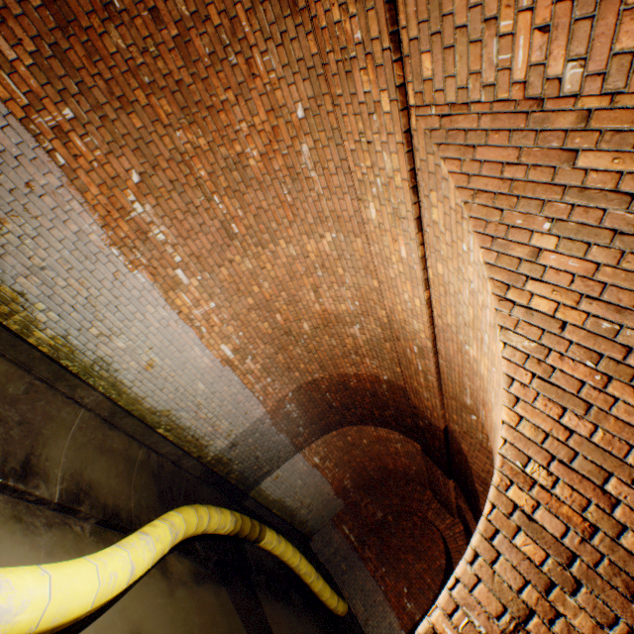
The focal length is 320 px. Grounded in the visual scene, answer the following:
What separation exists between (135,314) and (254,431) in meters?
3.79

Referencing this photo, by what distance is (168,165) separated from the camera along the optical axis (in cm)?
390

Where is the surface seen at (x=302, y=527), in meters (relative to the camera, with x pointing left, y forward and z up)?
(0.47, 10.38, -6.89)

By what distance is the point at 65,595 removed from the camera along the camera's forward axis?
228 centimetres

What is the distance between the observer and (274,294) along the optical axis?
5422 mm

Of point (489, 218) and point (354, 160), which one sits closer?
point (489, 218)

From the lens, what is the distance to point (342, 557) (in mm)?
10906

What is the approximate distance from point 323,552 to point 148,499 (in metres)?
8.11

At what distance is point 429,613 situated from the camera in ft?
5.97

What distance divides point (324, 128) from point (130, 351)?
161 inches

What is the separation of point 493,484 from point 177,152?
4.54 m

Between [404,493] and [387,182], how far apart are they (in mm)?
11132

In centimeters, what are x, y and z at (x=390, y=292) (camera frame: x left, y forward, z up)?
(-100, 429, 33)

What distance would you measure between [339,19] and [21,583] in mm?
4471

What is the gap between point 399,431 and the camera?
831cm

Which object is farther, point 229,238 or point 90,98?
point 229,238

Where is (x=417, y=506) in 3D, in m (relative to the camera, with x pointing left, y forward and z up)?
(-3.39, 10.70, -6.41)

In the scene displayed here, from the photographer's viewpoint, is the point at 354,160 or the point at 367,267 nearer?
the point at 354,160

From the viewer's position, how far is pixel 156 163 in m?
3.85

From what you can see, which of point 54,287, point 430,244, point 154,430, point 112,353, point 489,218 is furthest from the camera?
point 154,430

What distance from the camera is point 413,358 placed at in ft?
16.4

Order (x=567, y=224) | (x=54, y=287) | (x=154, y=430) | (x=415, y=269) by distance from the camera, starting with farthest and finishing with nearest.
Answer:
(x=154, y=430) > (x=54, y=287) > (x=415, y=269) > (x=567, y=224)

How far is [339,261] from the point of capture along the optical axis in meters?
4.71
